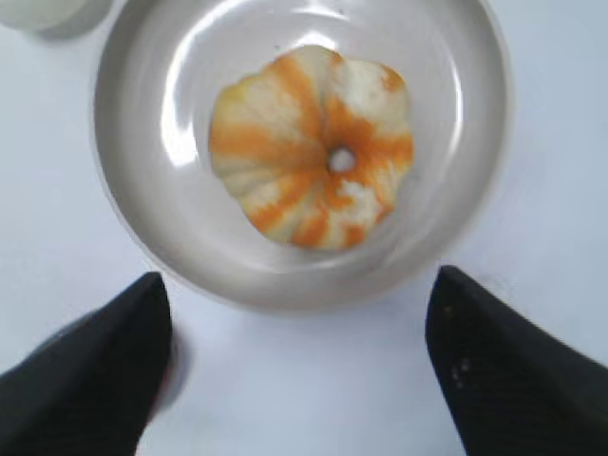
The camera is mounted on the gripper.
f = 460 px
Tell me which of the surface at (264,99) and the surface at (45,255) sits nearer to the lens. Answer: the surface at (264,99)
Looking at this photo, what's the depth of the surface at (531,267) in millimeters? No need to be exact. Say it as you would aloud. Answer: two hundred thirty-three millimetres
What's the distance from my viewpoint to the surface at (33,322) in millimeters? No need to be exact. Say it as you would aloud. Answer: two hundred seventy-eight millimetres
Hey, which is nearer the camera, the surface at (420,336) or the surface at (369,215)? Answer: the surface at (369,215)
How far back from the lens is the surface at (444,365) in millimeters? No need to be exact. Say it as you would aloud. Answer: one hundred eleven millimetres
